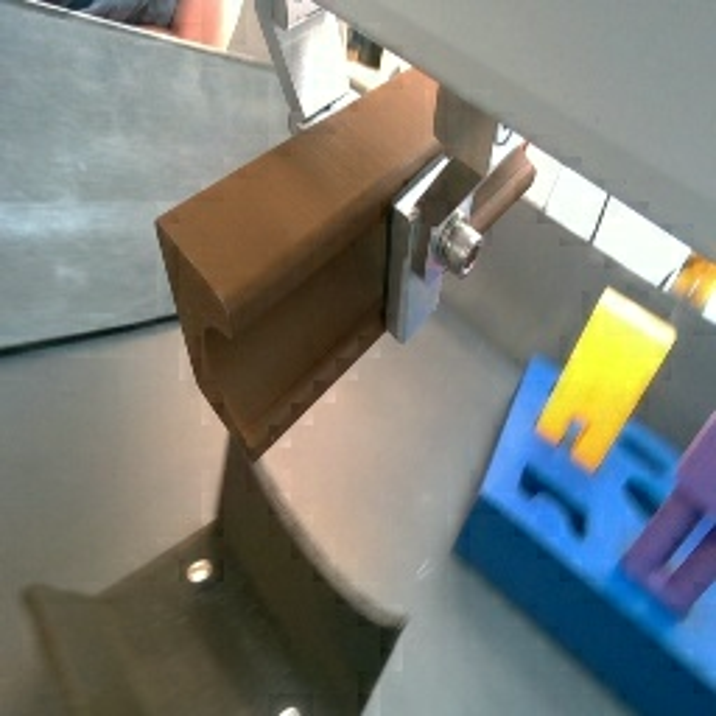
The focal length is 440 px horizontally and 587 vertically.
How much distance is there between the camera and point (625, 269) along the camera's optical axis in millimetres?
495

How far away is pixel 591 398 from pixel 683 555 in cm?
10.8

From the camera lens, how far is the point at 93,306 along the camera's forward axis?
34.3cm

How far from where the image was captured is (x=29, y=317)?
1.025 ft

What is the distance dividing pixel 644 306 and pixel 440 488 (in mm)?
307

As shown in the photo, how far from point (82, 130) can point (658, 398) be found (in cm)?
60.2

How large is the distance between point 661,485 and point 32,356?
522 mm

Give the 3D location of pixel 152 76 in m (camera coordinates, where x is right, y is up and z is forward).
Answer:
(-0.187, 0.199, 0.408)

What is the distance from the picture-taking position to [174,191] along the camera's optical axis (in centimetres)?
40.7

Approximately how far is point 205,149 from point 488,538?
0.375 metres

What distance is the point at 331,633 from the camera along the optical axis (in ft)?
0.690

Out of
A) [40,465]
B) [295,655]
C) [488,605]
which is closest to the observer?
[295,655]

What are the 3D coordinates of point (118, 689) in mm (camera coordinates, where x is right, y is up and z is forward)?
(-100, -108, 188)

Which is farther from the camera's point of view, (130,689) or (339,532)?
(339,532)

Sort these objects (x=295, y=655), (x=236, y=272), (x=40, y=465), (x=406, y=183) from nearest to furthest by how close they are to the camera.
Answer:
(x=236, y=272) < (x=406, y=183) < (x=295, y=655) < (x=40, y=465)

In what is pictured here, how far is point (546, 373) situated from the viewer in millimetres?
466

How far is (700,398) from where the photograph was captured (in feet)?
1.503

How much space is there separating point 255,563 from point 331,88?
7.33 inches

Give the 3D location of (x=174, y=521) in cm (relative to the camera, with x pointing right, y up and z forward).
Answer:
(-10.7, -7.5, 26.6)

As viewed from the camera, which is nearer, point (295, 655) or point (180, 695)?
point (180, 695)

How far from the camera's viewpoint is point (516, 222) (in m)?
0.555

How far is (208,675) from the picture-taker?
211 mm

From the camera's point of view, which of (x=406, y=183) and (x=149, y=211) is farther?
(x=149, y=211)
